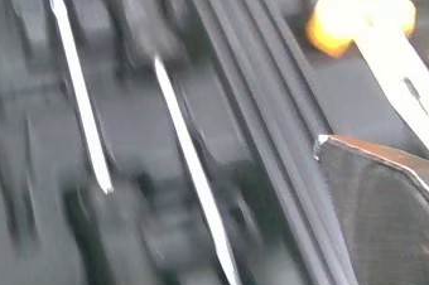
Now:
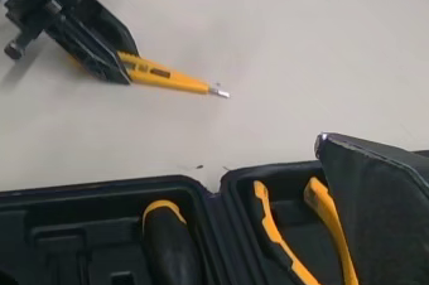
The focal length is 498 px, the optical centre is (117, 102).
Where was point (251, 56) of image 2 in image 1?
out of view
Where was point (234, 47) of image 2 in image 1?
out of view
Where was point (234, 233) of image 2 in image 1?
out of view
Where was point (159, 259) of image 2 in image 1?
out of view
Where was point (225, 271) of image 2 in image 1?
out of view
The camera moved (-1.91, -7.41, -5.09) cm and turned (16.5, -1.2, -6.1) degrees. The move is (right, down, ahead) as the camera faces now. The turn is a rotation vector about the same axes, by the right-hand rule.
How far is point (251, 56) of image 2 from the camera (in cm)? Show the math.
Same point in image 1: out of view, so can't triangulate
Estimated depth ≈ 40.0 cm
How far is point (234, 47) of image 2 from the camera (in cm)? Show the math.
Same point in image 1: out of view, so can't triangulate
Estimated depth ≈ 40.8 cm
